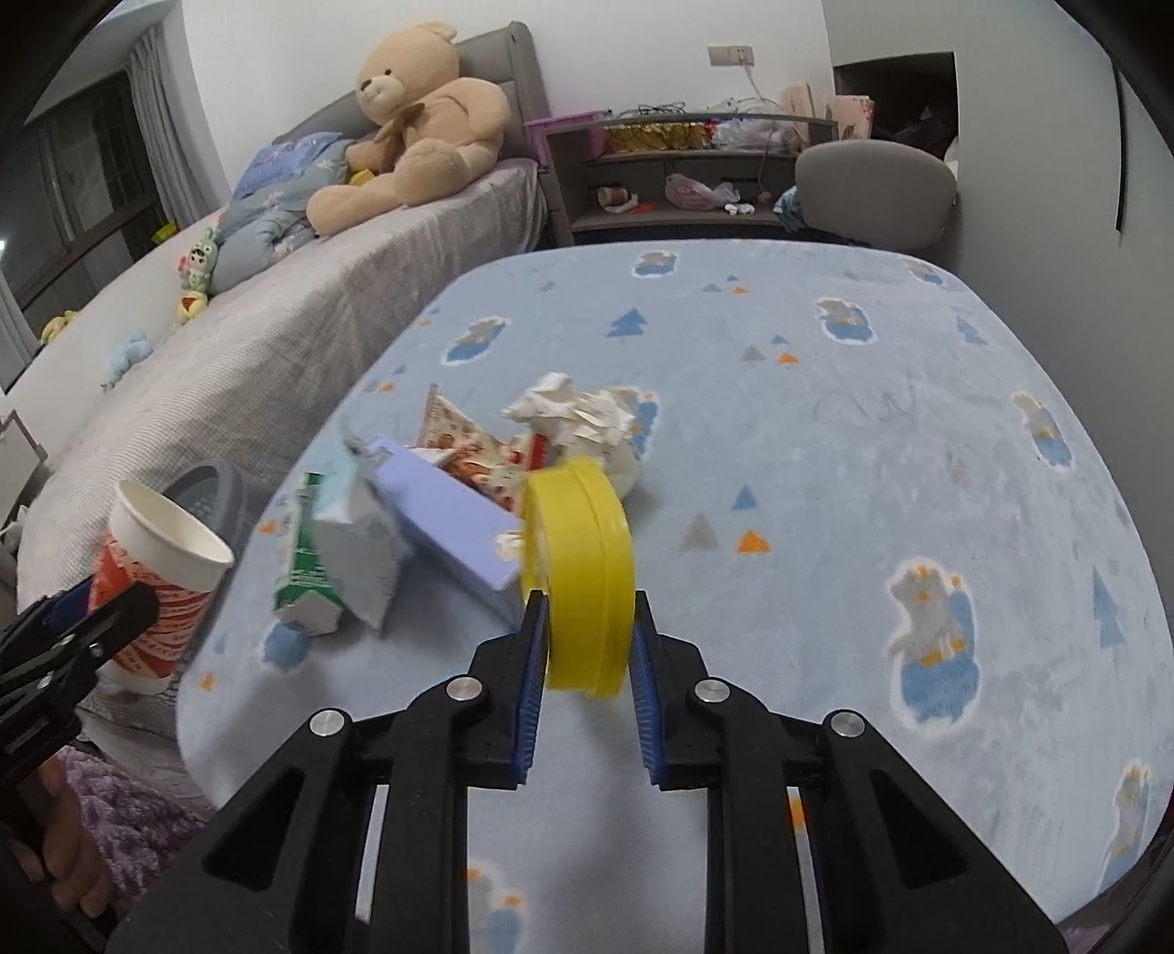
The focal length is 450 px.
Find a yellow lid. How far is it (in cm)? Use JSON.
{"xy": [577, 558], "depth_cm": 10.8}
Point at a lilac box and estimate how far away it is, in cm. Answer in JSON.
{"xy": [446, 518], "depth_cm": 20.2}
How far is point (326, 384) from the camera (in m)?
0.631
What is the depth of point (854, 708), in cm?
14.8
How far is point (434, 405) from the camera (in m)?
0.270
